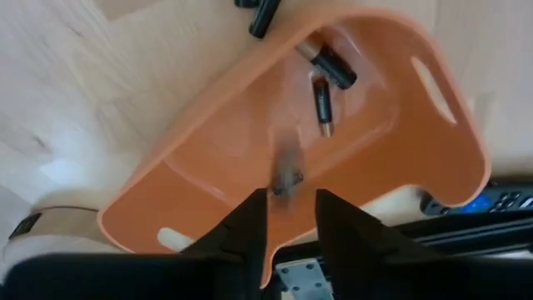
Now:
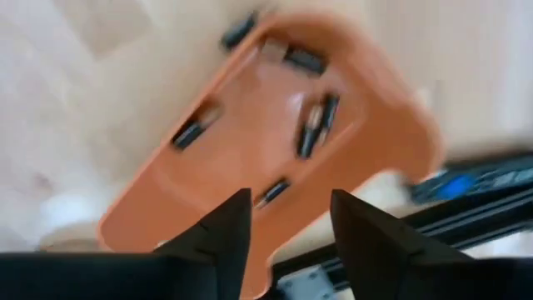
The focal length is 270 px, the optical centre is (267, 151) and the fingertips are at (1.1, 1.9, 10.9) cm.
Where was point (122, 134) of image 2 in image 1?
[128, 108]
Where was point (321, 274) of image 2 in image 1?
[317, 265]
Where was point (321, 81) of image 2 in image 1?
[348, 91]
